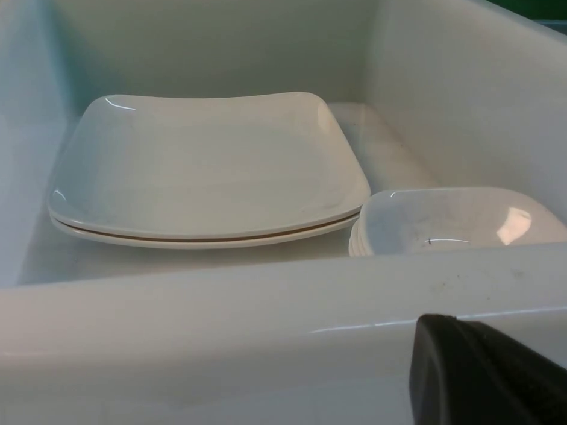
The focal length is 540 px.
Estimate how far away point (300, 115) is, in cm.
54.1
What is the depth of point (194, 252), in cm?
37.8
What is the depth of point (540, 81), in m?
0.35
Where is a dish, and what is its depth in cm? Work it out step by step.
Pixel: (214, 167)
Edges: (57, 169), (358, 164)
Size in the image = sqrt((358 - 57)**2 + (169 - 164)**2) = 301 px
Real size ~ 24.2 cm
Distance from the camera = focal length * real size / size in the image = 540 * 24.2 / 301 = 43.4 cm
